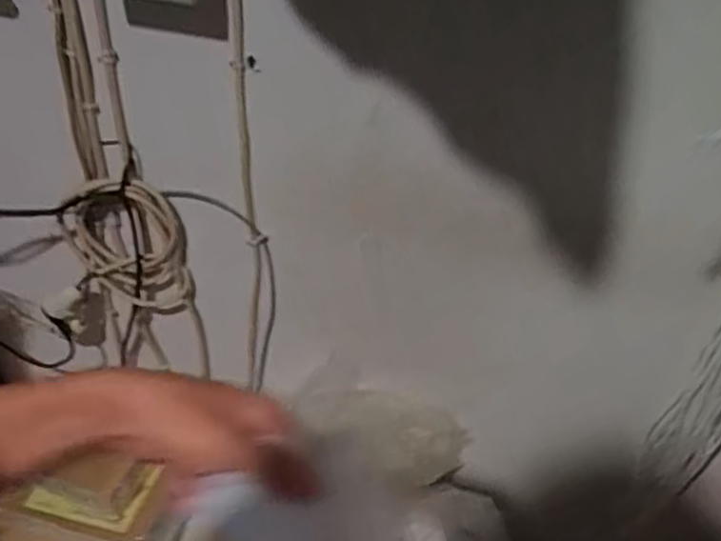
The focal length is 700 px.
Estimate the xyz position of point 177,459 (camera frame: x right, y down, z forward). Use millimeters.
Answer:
(-109, 113, 423)

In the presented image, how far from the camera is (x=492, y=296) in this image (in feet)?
3.784

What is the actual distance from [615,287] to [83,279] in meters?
0.819

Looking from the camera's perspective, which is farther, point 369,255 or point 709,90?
point 369,255

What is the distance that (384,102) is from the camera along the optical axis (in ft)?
2.865

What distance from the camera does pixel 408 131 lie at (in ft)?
3.054

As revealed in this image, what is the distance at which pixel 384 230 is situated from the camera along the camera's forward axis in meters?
1.084

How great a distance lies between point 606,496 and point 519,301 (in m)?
0.405

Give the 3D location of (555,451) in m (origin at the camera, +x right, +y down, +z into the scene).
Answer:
(0.365, 0.339, 1.291)

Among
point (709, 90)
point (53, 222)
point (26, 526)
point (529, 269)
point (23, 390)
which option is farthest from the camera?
point (26, 526)

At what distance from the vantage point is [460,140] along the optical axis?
0.964 meters

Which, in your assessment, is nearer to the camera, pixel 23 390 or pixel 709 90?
pixel 23 390

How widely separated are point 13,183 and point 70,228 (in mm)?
116

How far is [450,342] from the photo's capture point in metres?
1.174

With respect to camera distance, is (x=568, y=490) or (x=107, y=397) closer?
(x=107, y=397)

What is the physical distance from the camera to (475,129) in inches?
37.68

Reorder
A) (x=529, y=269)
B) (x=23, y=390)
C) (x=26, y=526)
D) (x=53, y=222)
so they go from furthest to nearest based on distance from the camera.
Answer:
(x=26, y=526)
(x=529, y=269)
(x=53, y=222)
(x=23, y=390)

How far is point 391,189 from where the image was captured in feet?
3.385

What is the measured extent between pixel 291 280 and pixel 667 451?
671mm

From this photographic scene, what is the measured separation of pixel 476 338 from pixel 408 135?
0.403 m

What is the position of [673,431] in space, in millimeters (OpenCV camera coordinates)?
(504, 260, 1106)

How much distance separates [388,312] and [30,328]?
628 mm

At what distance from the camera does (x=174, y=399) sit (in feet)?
1.370
